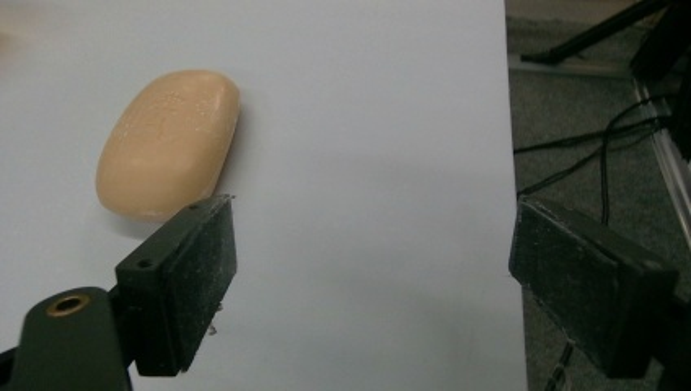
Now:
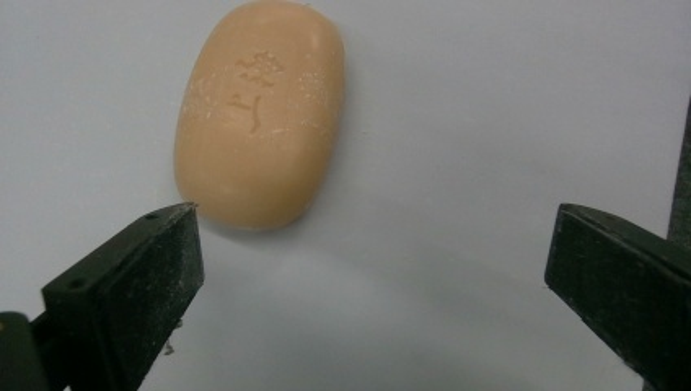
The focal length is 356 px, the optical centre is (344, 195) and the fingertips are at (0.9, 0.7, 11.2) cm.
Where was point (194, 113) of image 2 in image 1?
[116, 135]
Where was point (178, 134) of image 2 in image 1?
[102, 152]
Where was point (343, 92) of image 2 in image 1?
[237, 121]
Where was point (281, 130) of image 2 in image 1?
[180, 135]
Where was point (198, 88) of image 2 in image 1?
[121, 122]
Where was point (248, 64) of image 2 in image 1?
[159, 101]
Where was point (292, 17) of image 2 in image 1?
[196, 73]
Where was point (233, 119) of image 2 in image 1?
[143, 133]
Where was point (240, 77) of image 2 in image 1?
[152, 109]
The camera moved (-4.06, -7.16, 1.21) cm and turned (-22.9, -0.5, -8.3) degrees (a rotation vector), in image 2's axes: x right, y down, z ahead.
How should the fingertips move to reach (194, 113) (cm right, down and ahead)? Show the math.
Match in image 1: (116, 135)
Lens distortion: small
Without the rotation = (116, 135) rotated by (22.9, 0.5, 8.3) degrees = (102, -72)
Shift in y = -72 - 113 = -185 px
Pixels from centre = -72 - 195 = -267 px
Depth = (focal length × move down - pixels from centre × move ahead) / shift = (356 × (-7.16) - (-267) × 1.21) / (-185) = (-2548.96 - (-323.07)) / (-185) = -2225.89 / (-185) = 12.0 cm
Right of the camera = (x - centre x) × depth / focal length = (194 - 344) × 12.0 / 356 = -5.1 cm
Down from the camera = (y - centre y) × depth / focal length = (113 - 195) × 12.0 / 356 = -2.8 cm
From the fingertips = (right, down, depth) - fingertips = (-5.1, -2.8, 12.0) - (0.9, 0.7, 11.2) = (-6.0, -3.5, 0.8) cm
Would closing now pinch that exact spot? no
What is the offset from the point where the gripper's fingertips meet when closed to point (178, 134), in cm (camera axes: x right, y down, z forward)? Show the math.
Match in image 1: (102, 152)
Lens distortion: small
Without the rotation = (102, 152) rotated by (22.9, 0.5, 8.3) degrees = (88, -51)
Shift in y = -51 - 134 = -185 px
Pixels from centre = -51 - 195 = -246 px
Depth = (focal length × move down - pixels from centre × move ahead) / shift = (356 × (-7.16) - (-246) × 1.21) / (-185) = (-2548.96 - (-297.66)) / (-185) = -2251.3 / (-185) = 12.2 cm
Right of the camera = (x - centre x) × depth / focal length = (178 - 344) × 12.2 / 356 = -5.7 cm
Down from the camera = (y - centre y) × depth / focal length = (134 - 195) × 12.2 / 356 = -2.1 cm
From the fingertips = (right, down, depth) - fingertips = (-5.7, -2.1, 12.2) - (0.9, 0.7, 11.2) = (-6.6, -2.8, 1.0) cm
Would closing now pinch that exact spot? no
